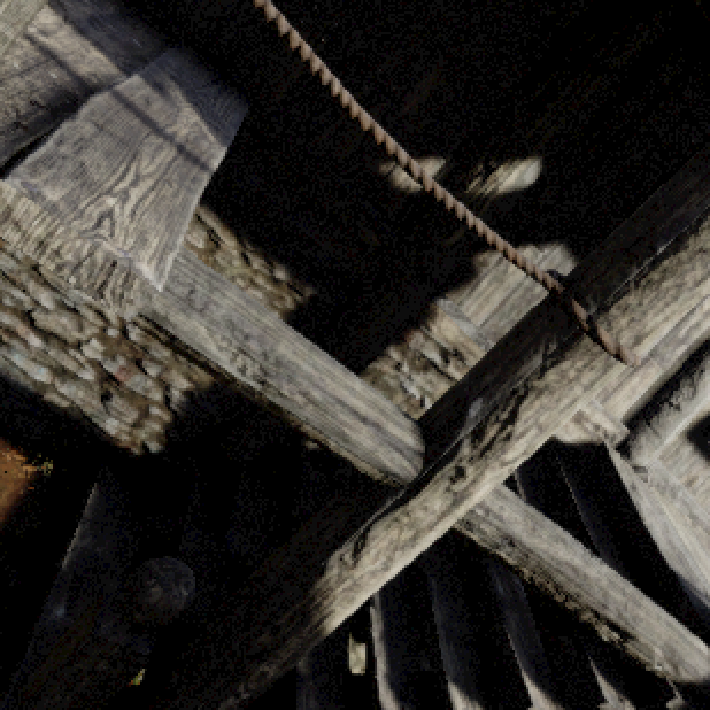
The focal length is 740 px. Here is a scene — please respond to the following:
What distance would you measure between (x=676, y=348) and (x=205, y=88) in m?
3.79

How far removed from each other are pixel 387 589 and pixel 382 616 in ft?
0.91

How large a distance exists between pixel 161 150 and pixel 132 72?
79cm

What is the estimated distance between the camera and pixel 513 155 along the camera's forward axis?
14.7 feet

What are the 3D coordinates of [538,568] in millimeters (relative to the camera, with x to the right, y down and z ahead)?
(834, 966, 3205)

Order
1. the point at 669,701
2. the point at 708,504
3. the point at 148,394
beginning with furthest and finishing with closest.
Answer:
1. the point at 708,504
2. the point at 148,394
3. the point at 669,701

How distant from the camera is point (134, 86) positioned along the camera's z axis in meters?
3.11

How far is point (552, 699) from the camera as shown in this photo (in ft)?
12.1

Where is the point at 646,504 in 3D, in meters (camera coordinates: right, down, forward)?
(2.15, 1.10, 5.16)

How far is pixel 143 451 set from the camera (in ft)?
17.5

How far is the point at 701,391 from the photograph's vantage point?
5.44m

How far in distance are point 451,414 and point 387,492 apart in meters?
0.42

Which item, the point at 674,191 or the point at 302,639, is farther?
the point at 302,639

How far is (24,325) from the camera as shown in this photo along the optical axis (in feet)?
16.0

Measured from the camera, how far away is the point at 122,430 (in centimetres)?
525

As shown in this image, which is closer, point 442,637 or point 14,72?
point 14,72

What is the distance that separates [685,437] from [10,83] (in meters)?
5.34

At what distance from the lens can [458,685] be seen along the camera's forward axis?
12.0ft

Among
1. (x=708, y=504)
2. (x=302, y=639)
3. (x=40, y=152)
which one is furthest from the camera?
(x=708, y=504)

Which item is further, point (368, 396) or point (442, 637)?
point (442, 637)

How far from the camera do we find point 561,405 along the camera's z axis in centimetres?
280

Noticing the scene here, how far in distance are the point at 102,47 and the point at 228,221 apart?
4.84 feet

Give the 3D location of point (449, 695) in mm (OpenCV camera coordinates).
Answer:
(475, 1689, 3549)
